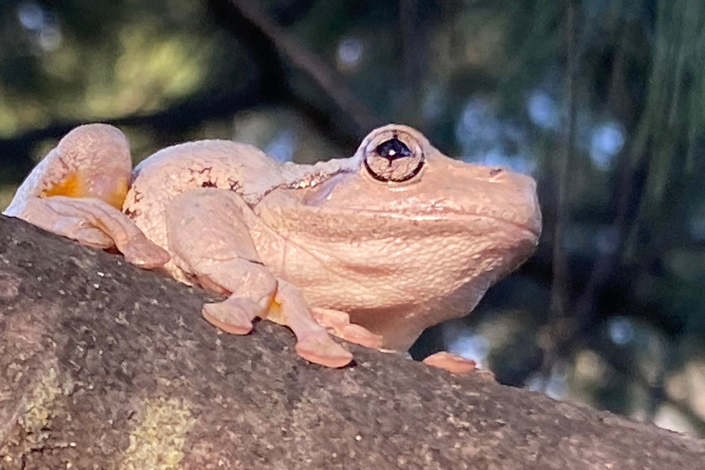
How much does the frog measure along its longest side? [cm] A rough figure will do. 5 centimetres
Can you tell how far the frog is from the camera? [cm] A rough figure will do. 14 centimetres
